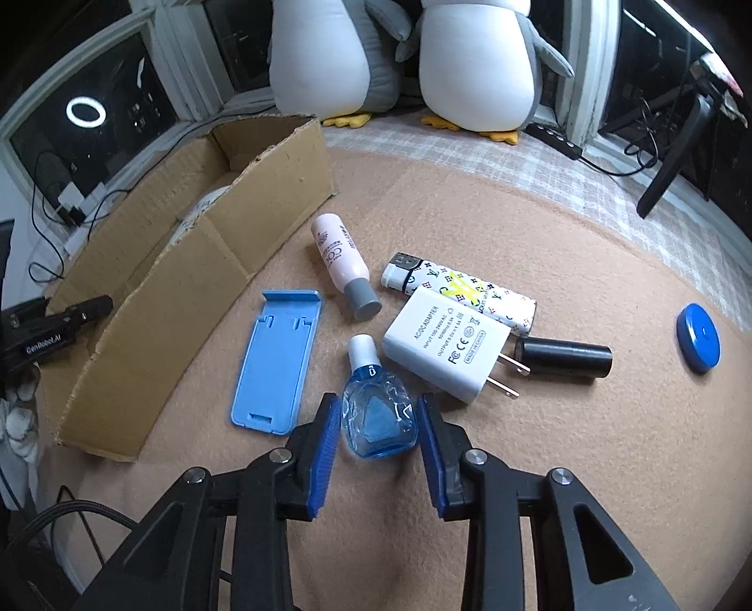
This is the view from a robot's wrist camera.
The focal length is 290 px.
When the blue bottle at pixel [379, 425] is spotted before the black cylinder at pixel [552, 357] during a straight side-to-side glance across the photo, toward which side, right or left, is the glance moving?

Right

Suppose the picture is mirrored left-to-right. Is the black cylinder at pixel [552, 357] then to the left or right of the blue bottle at pixel [379, 425]?

Left

